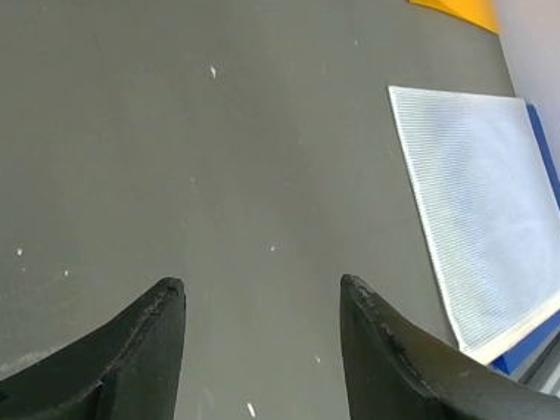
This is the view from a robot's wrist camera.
Query: What's farther from the viewpoint: the surface at x=481, y=111 or the surface at x=428, y=131?
Result: surface at x=481, y=111
Query: Which is the more distant of the surface at x=11, y=24 and the surface at x=534, y=72?
Result: surface at x=534, y=72
Query: What's the range from the camera to the surface at x=279, y=376, in inches?
Result: 12.5
Query: How far is the surface at x=322, y=324 from me, looking through this camera, in inches?
Result: 13.9
